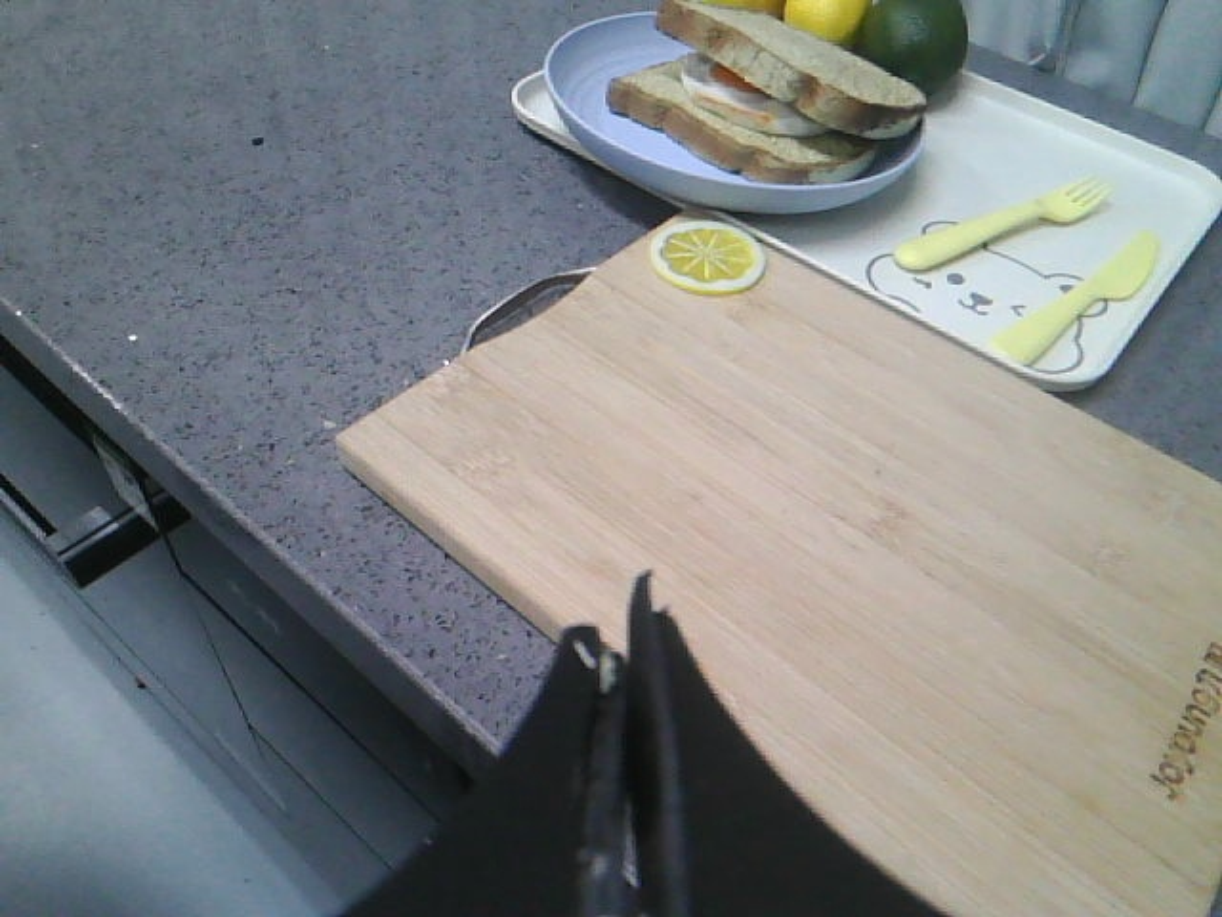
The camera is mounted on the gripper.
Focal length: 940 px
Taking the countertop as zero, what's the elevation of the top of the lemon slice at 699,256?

22 mm

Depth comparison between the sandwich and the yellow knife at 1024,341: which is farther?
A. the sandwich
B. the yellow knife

A

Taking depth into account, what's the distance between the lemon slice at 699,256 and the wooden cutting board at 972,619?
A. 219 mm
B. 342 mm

A

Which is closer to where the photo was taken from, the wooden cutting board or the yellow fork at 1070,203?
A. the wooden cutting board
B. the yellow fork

A

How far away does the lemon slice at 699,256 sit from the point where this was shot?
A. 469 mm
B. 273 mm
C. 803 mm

A

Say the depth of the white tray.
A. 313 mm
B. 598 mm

B

